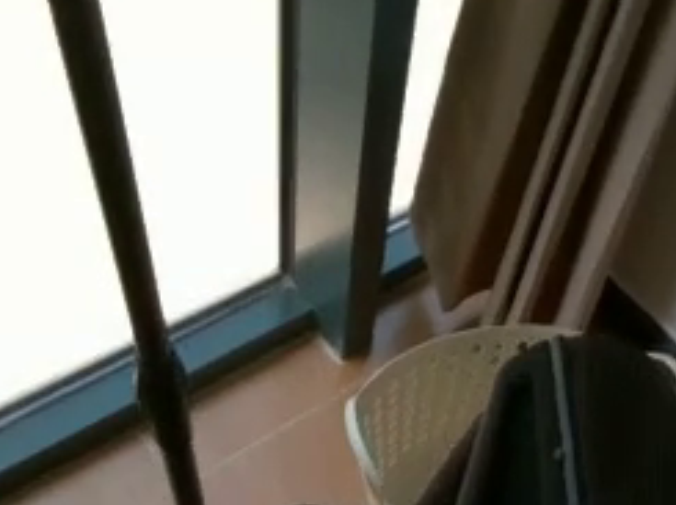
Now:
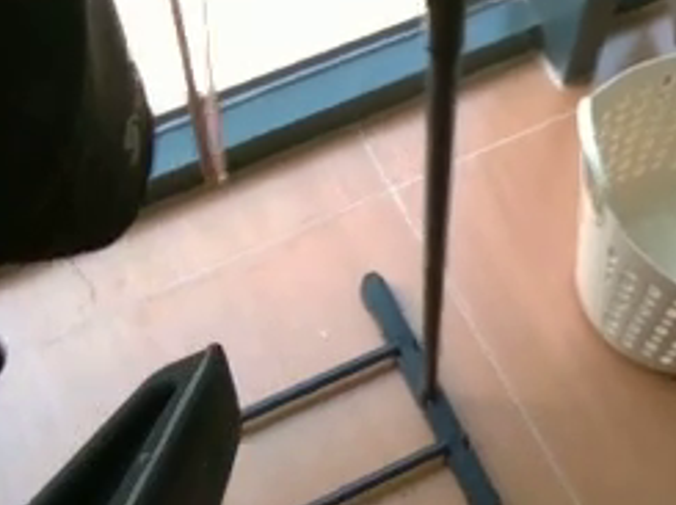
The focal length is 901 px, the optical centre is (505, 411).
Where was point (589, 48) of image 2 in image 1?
[361, 326]
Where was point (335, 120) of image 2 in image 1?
[114, 426]
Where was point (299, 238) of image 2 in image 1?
out of view
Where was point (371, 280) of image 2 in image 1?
out of view
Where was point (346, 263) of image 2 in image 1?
out of view
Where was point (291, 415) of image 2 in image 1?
out of view
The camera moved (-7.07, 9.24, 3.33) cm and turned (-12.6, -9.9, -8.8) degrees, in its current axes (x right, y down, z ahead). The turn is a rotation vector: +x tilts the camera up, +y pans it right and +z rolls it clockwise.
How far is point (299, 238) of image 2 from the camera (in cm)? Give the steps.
Same point in image 1: out of view, so can't triangulate
Estimated depth ~ 134.7 cm
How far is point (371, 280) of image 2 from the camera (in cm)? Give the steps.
Same point in image 1: out of view, so can't triangulate
Estimated depth ~ 131.8 cm
